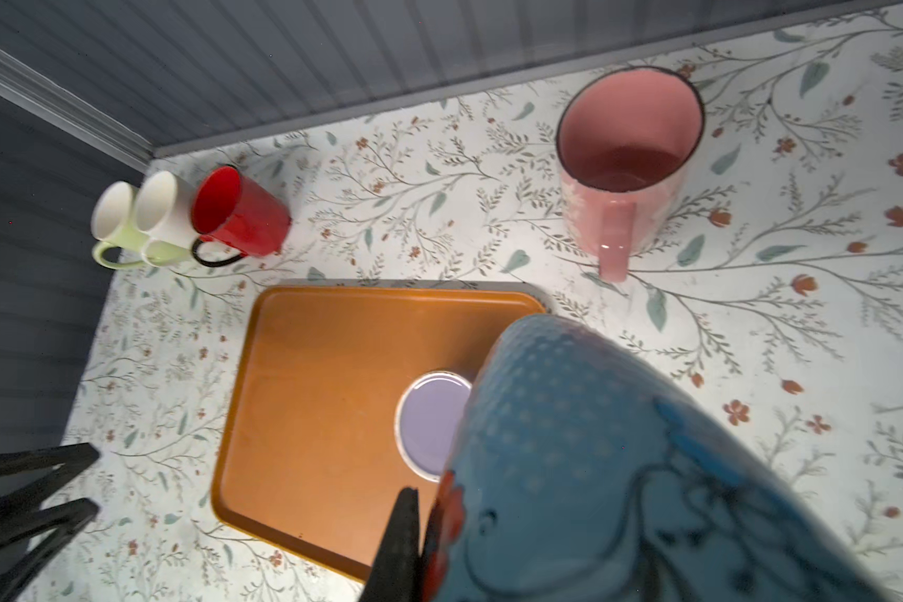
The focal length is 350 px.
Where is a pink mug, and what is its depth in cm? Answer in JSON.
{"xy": [632, 121], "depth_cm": 26.8}
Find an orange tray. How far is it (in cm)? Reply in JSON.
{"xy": [311, 470], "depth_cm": 38.9}
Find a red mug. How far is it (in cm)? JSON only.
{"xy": [238, 215], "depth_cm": 42.1}
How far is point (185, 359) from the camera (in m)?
0.514
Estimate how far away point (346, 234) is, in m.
0.454
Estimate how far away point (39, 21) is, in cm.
47.2
